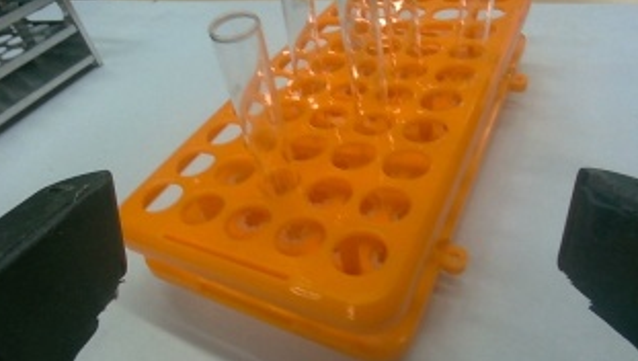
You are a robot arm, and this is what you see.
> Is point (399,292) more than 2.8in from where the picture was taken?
yes
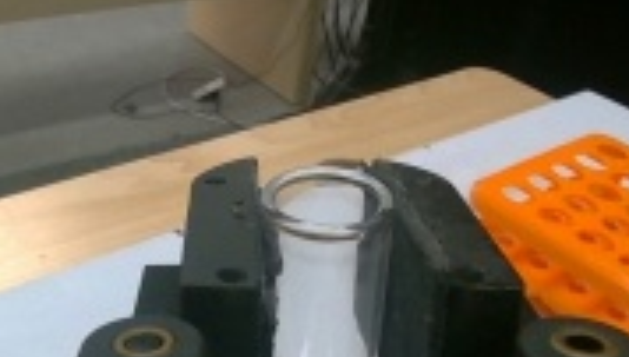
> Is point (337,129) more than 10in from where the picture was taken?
yes
